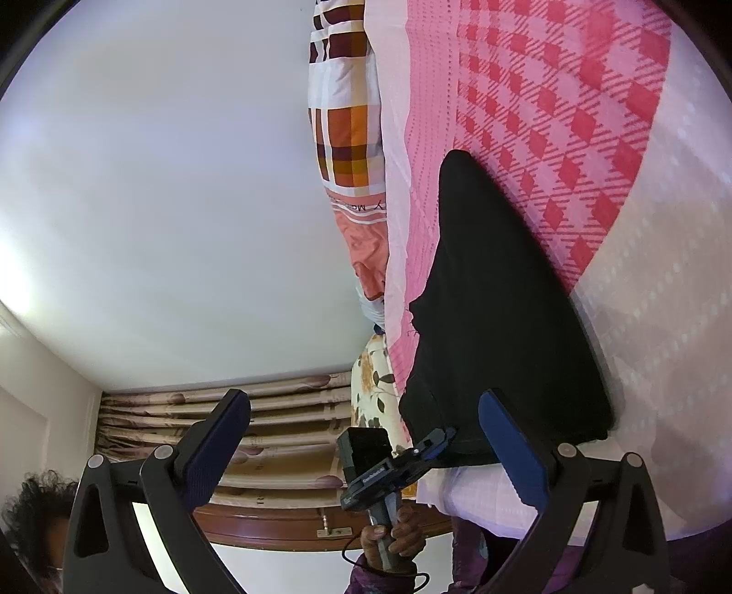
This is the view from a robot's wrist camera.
Relative to the camera, the pants located at 494,297 sits at a depth of 17.5 centimetres.
The z-distance from the camera to the point at 522,262 is 13.5 centimetres.
Between the point at 342,241 and the point at 530,138, the greater distance from the camera belongs to the point at 342,241.
